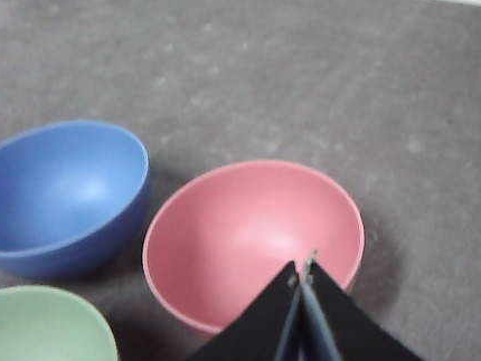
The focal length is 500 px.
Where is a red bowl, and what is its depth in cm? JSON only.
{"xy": [224, 234], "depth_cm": 40.8}
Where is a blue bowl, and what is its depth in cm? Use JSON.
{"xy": [53, 200], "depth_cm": 45.2}
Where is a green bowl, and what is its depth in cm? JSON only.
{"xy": [3, 336], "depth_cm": 32.4}
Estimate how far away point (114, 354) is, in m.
0.288
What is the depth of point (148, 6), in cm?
77.5
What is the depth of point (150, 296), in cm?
39.8
